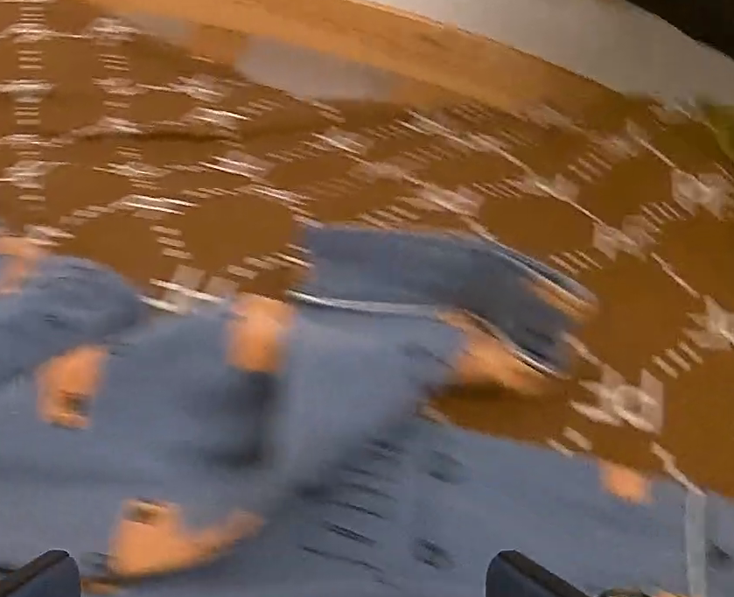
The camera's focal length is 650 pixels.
What's the camera's distance to point (451, 558)?
Approximately 20.0 centimetres.
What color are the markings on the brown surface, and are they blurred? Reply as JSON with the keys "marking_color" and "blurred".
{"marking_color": "white", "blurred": true}
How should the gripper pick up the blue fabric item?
Pinch a raised fold of the fabric gently and lift it slowly so it doesn't snag or drag.
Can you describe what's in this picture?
A motion-blurred view of crumpled blue fabric with orange patches lying on a brown surface with a white pattern, with dark gripper tips at the bottom edge.
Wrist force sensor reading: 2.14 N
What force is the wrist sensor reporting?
2.14 N
Depth of the point located at (276, 410) from the viewer?
Approximately 21.5 centimetres.
